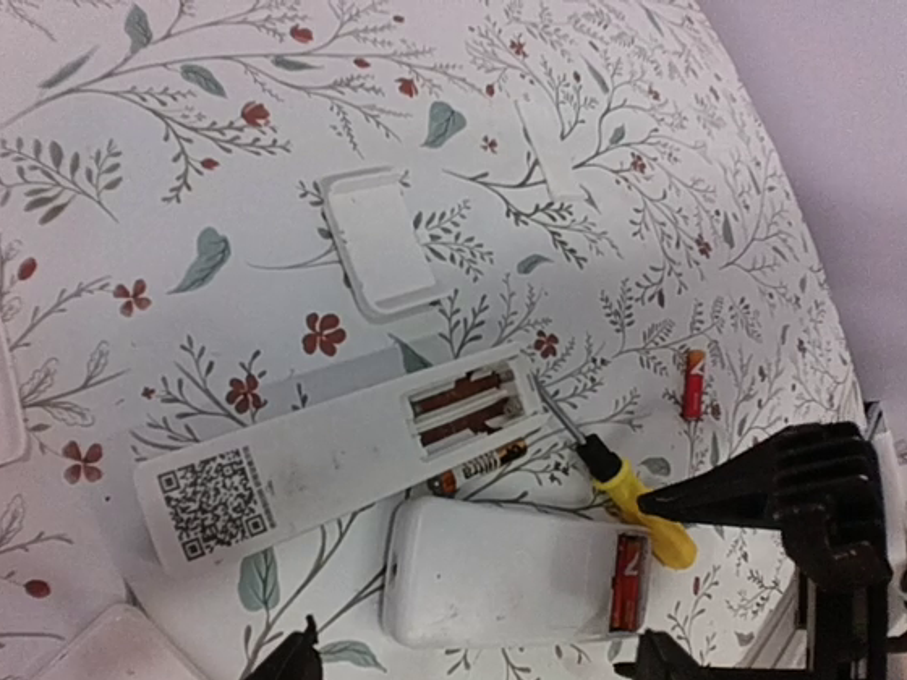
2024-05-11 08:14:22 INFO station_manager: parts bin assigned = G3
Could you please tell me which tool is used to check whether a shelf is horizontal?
A spirit level
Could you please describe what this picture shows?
A black gripper is over a floral-patterned surface holding a long white remote with its battery compartment open, loose batteries, a yellow screwdriver and several white plastic pieces.
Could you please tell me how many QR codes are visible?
There is one QR code.
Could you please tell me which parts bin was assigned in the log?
The assigned parts bin was G3.
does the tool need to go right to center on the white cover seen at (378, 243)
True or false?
false
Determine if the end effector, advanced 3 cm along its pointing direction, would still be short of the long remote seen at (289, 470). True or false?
true
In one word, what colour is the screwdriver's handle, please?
Yellow
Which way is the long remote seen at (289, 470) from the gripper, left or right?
left
